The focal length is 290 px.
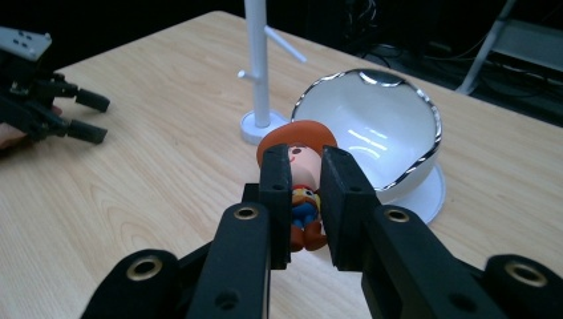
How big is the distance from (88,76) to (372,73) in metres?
0.489

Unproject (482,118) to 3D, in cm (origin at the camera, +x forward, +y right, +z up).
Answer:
(39.9, 28.3, 5.8)

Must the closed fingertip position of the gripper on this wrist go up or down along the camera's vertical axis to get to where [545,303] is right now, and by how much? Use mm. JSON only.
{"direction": "down", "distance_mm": 16}

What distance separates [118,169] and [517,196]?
454 millimetres

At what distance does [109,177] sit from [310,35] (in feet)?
5.352

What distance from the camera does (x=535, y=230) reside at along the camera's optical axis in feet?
0.922

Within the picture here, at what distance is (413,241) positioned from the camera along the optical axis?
0.061m

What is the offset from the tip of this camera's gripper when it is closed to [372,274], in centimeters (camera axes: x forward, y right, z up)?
(-3.9, 1.5, -2.1)

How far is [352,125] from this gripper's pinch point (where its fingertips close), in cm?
23.1

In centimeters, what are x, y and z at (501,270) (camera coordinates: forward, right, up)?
(5.6, 4.3, -2.2)

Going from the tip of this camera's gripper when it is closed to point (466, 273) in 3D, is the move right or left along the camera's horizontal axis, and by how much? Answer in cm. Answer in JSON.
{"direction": "right", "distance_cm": 2.5}

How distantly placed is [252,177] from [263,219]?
0.266m

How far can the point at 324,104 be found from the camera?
0.311 m

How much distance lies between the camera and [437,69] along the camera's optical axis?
169.1 cm

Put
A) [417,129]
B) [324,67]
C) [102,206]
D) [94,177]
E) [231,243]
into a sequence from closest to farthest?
[231,243] → [417,129] → [102,206] → [94,177] → [324,67]

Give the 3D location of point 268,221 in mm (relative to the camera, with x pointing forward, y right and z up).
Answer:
(70, -3, -15)

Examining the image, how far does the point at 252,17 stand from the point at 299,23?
1.569 m

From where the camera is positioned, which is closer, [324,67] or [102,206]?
[102,206]

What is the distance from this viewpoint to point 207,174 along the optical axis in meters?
0.339

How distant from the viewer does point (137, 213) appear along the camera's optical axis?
0.304 m

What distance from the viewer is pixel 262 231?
2.57 inches

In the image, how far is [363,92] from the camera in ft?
0.997

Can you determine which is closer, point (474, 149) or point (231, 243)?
point (231, 243)

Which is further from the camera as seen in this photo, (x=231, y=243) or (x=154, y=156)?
(x=154, y=156)

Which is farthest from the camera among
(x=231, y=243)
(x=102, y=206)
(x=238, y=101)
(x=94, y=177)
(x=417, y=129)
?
(x=238, y=101)

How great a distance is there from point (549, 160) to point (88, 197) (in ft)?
1.771

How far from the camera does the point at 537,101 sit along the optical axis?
149.2 cm
